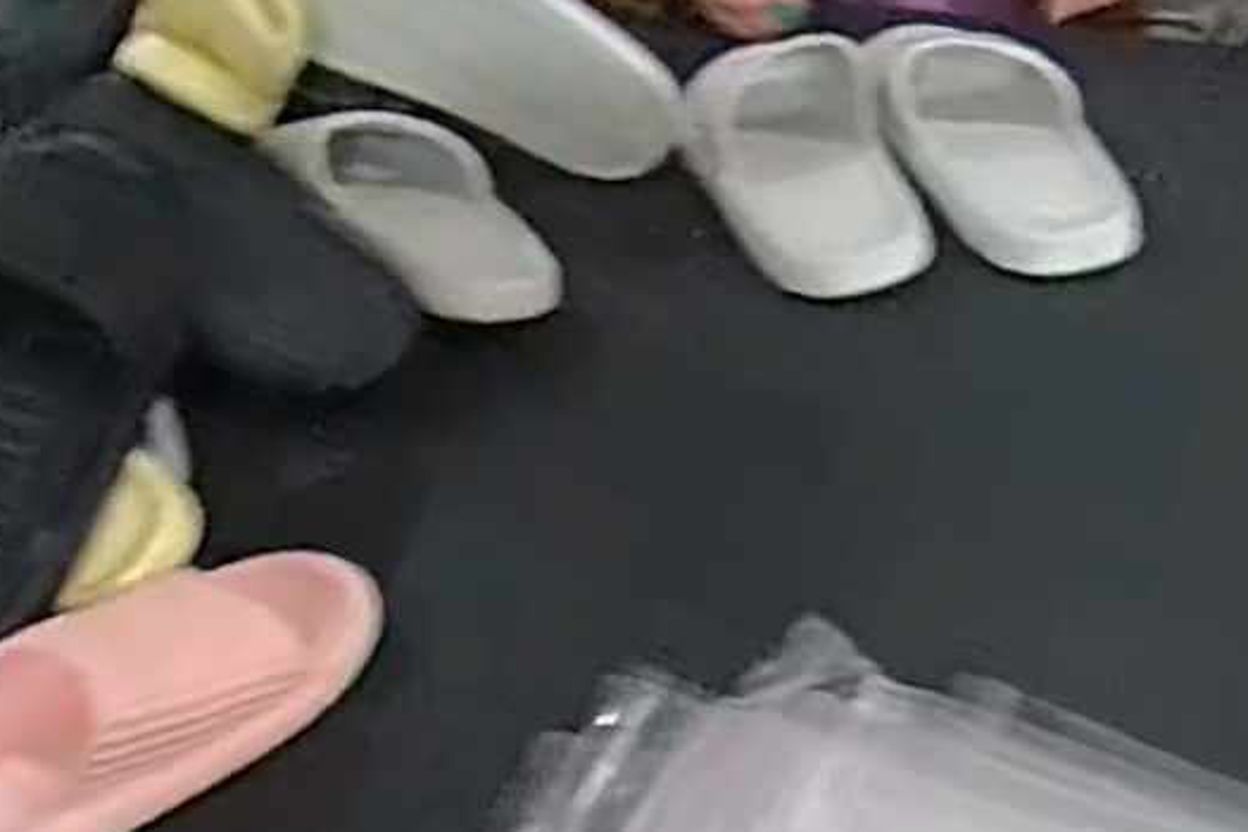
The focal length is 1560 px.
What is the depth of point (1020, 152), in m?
0.88
